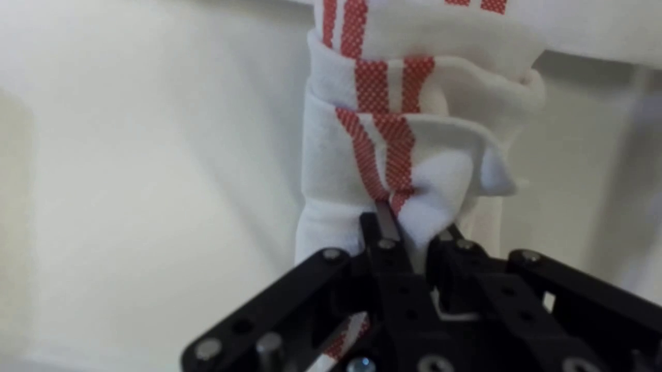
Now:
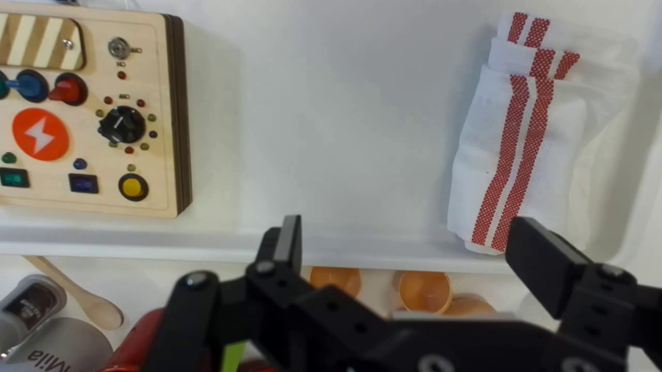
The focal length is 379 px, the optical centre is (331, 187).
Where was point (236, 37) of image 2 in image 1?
[20, 92]
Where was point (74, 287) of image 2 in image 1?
out of view
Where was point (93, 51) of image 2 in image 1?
out of view
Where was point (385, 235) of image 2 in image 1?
out of view
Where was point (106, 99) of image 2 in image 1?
out of view
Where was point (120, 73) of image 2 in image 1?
out of view
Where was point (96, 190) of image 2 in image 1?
out of view
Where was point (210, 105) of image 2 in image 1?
out of view
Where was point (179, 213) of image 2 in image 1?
out of view
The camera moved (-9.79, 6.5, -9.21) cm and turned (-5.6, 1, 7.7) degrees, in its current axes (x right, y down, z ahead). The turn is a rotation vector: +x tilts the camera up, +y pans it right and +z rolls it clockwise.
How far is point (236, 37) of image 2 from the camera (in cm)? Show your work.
Match in image 1: (20, 92)
Lens distortion: small
With the camera's turn undone = (20, 92) rotated by (5.6, -1, -7.7) degrees = (-12, 95)
Shift in x = -12 - 236 = -248 px
Pixels from centre = -12 - 331 = -343 px
Depth = (focal length · move right - pixels from centre · move ahead) / shift = (379 · (-9.79) - (-343) · (-9.21)) / (-248) = (-3710.41 - 3159.03) / (-248) = -6869.44 / (-248) = 27.7 cm
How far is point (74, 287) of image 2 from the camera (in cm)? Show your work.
Match in image 1: out of view, so can't triangulate
Estimated depth ≈ 36.1 cm
